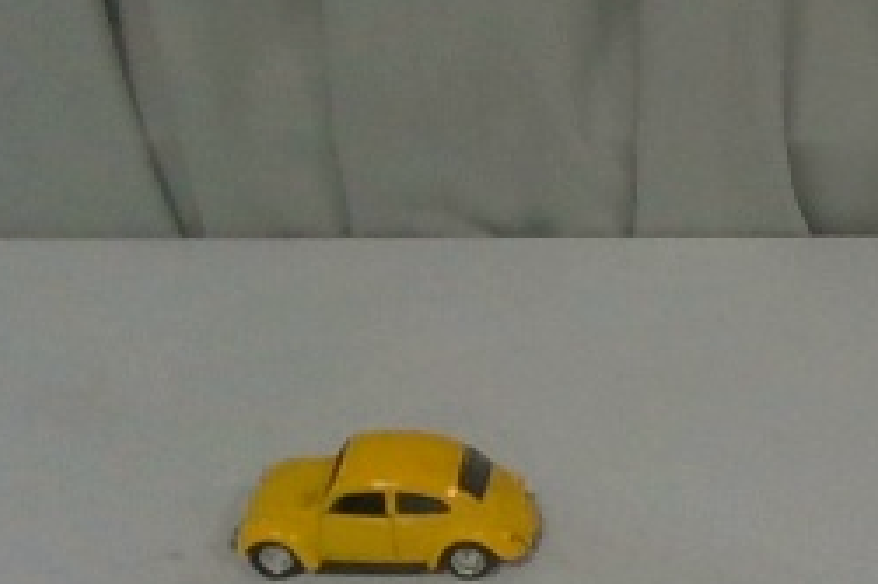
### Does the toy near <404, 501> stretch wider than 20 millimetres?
Yes

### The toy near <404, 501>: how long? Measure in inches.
3.8 inches end to end.

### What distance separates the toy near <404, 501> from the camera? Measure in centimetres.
45.6 centimetres, roughly.

